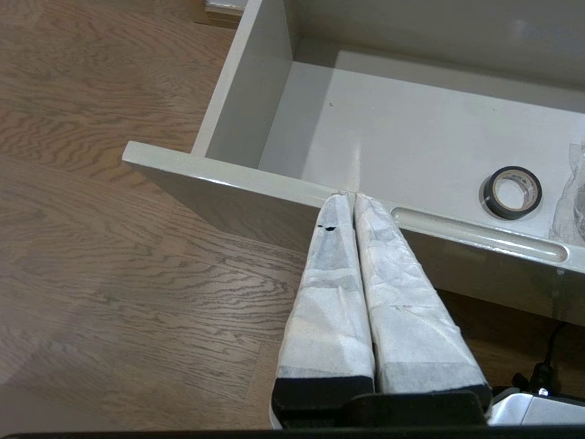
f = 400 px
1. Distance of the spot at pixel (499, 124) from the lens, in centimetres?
about 51.0 cm
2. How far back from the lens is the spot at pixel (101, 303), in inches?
about 37.1 in
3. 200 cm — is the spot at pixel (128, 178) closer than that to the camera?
yes
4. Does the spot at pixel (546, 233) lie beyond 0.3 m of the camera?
yes
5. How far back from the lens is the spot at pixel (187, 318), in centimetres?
about 90.1 cm
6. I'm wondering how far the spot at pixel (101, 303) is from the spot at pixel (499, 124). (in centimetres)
about 89.9 cm
